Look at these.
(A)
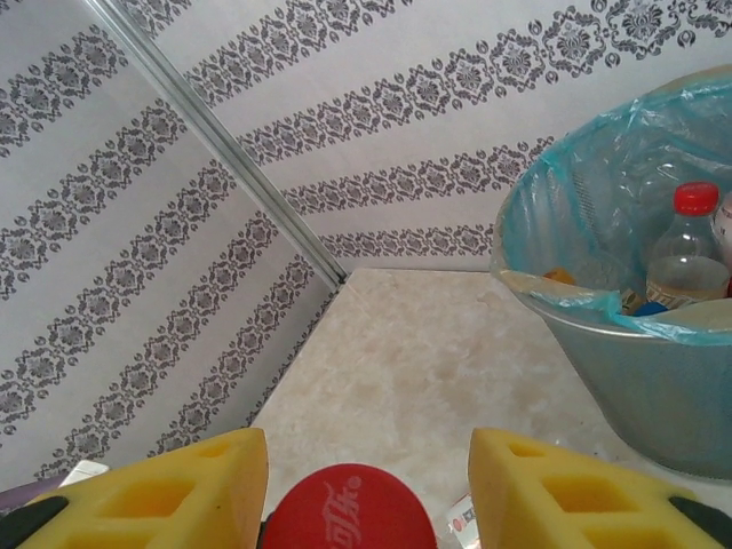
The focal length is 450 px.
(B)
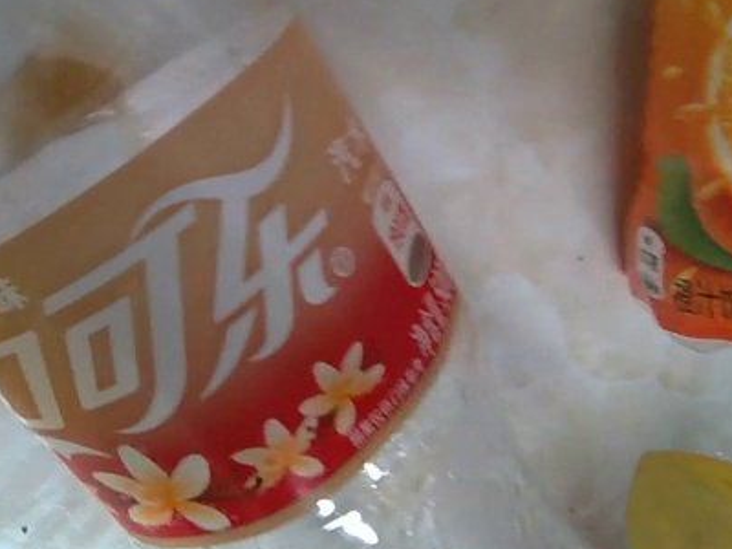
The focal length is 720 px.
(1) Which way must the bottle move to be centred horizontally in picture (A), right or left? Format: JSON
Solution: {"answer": "left"}
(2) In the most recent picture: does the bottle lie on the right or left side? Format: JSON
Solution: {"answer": "left"}
